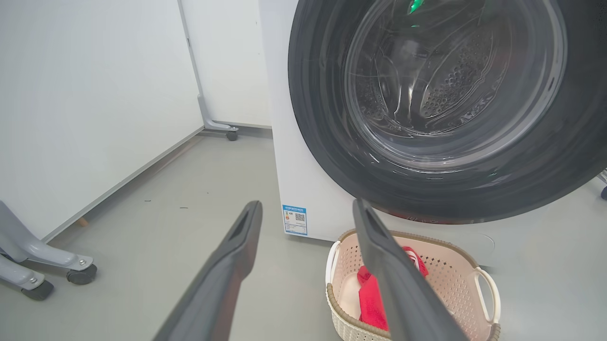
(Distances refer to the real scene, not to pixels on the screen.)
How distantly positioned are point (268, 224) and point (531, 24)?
2.278 ft

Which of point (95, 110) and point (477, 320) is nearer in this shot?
point (477, 320)

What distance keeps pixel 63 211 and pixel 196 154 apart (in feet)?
1.772

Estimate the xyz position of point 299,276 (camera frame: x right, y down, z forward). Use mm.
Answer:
(-12, 232, 572)

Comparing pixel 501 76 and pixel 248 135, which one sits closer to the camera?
pixel 501 76

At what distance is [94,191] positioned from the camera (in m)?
0.699

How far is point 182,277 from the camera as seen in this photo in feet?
1.870

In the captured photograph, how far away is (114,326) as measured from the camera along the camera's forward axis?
47.1 cm

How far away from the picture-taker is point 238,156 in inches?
42.16

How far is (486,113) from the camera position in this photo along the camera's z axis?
39.1 centimetres

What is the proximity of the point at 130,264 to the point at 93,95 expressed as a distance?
1.649 feet

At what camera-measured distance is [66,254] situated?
0.549m

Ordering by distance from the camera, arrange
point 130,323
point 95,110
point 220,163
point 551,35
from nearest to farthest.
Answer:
point 551,35
point 130,323
point 95,110
point 220,163

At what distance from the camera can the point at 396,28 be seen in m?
0.359

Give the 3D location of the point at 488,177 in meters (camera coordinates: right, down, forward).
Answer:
(0.312, -0.010, 0.383)

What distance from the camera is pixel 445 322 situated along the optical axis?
2.14 inches

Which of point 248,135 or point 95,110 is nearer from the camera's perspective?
point 95,110

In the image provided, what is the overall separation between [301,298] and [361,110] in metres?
0.429

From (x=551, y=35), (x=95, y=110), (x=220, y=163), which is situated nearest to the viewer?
(x=551, y=35)

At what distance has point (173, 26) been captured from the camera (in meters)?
0.873

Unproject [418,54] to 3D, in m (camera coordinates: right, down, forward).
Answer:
(0.191, -0.215, 0.377)

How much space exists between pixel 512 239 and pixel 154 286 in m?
0.829

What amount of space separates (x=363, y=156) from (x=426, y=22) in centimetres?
23.1
